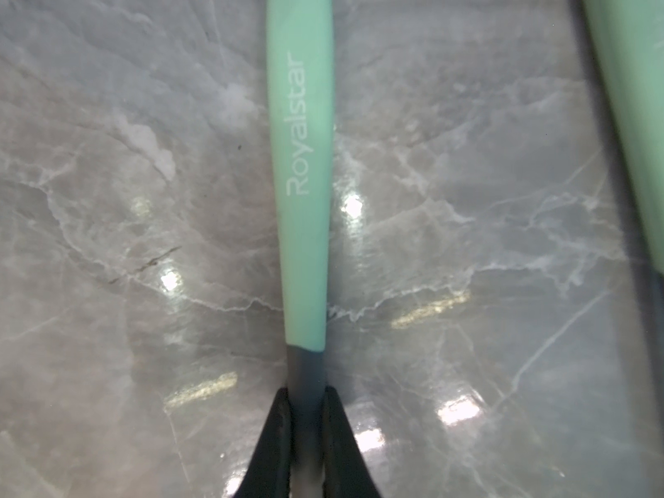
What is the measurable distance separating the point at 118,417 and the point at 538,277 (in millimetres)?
152

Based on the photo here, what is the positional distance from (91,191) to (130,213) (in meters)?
0.014

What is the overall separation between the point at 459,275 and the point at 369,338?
0.035 m

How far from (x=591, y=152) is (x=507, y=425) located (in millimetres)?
88

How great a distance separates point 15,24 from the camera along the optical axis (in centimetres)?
7.6

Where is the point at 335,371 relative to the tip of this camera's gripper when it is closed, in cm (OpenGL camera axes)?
(0.9, 0.9, -0.2)

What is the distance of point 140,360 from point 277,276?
0.184 feet

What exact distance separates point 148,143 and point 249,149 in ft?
0.107

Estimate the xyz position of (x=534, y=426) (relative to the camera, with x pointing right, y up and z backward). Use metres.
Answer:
(0.070, -0.057, -0.105)

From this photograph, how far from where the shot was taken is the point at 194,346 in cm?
9.3

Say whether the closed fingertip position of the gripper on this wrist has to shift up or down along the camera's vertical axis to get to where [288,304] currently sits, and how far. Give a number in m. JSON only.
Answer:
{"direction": "up", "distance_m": 0.033}

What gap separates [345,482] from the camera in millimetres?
60

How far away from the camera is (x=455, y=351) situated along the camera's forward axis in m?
0.099

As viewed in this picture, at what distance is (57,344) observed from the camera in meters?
0.090

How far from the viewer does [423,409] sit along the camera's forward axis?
0.333ft

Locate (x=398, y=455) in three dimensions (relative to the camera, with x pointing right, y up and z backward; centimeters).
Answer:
(2.3, -6.8, -10.3)

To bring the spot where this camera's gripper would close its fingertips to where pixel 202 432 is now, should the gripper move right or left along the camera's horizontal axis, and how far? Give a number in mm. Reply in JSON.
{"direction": "left", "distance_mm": 39}

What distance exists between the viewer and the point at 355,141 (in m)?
0.088

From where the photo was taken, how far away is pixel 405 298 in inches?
3.76

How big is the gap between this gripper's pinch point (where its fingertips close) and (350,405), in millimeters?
15

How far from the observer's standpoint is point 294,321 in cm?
8.3

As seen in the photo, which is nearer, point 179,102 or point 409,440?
point 179,102

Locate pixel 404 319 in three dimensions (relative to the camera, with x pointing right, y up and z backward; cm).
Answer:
(2.3, -2.2, -9.7)
